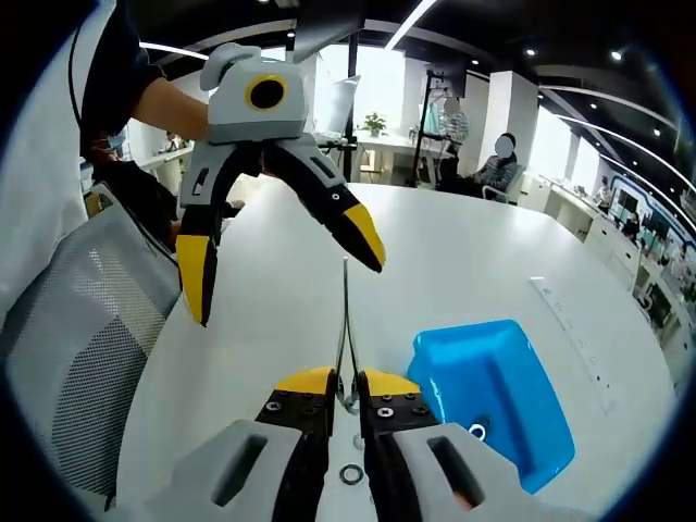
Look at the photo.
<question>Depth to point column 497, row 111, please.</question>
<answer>I'd say 270.9 cm.</answer>
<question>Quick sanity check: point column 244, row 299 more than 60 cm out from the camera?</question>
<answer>No</answer>
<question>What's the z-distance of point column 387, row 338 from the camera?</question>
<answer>23.2 cm or so.</answer>
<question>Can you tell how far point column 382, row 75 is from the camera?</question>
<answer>It's about 293.2 cm away.</answer>
